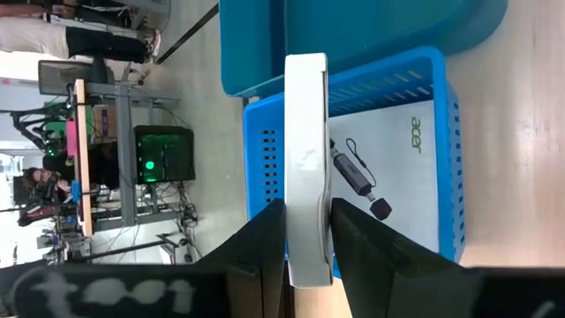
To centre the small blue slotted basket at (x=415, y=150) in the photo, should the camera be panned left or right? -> right
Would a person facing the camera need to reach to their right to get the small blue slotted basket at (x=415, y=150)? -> no
